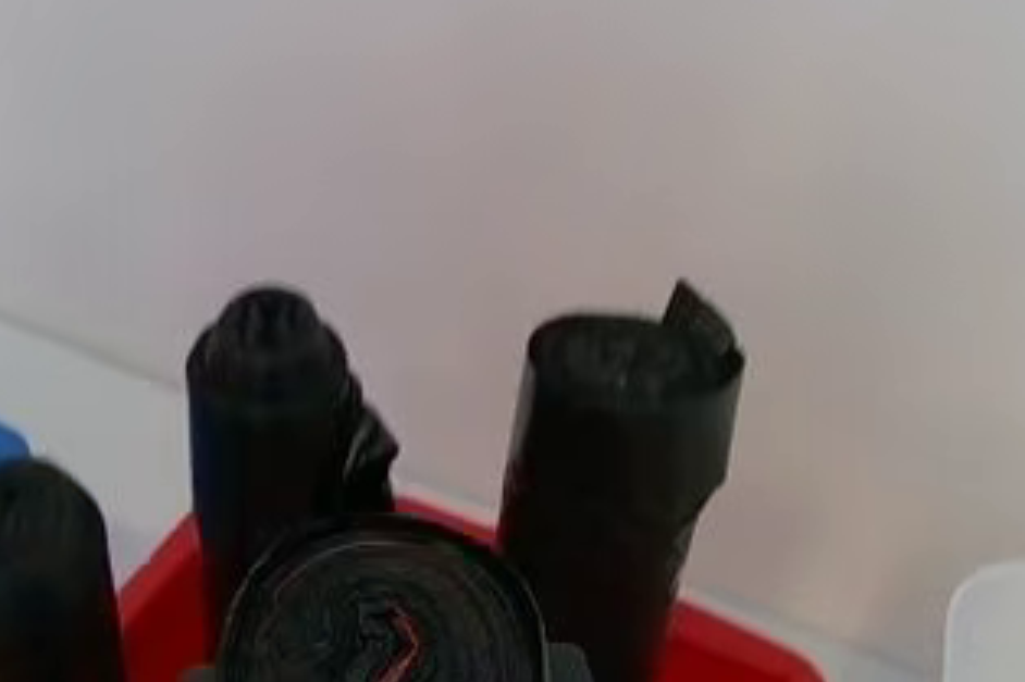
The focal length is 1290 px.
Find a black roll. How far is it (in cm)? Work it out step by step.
Pixel: (625, 432)
Edge pixels: (507, 488), (697, 520)
Apparent size = √((697 − 507)² + (520 − 488)²) = 193 px
True size ≈ 4.3 cm
Distance from the camera = focal length × true size ÷ apparent size = 1290 × 4.3 ÷ 193 = 28.7 cm
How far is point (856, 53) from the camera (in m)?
0.341
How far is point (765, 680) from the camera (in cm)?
33.6
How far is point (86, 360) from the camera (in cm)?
54.7
